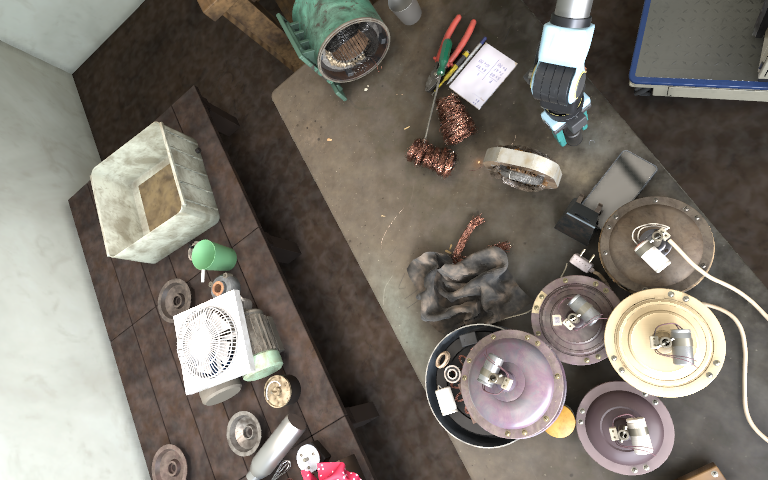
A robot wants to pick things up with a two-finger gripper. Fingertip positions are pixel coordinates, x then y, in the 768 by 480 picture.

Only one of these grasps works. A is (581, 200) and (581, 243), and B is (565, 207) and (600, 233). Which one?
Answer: B

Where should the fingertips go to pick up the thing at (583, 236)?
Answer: [[565, 208], [600, 231]]

